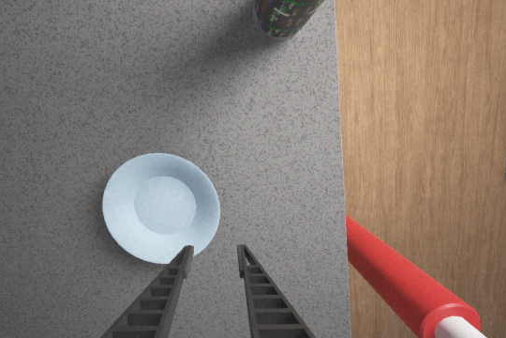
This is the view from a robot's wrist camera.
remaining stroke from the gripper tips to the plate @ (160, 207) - 0.147 m
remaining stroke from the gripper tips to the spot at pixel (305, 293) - 0.157 m
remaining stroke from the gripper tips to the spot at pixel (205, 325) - 0.159 m
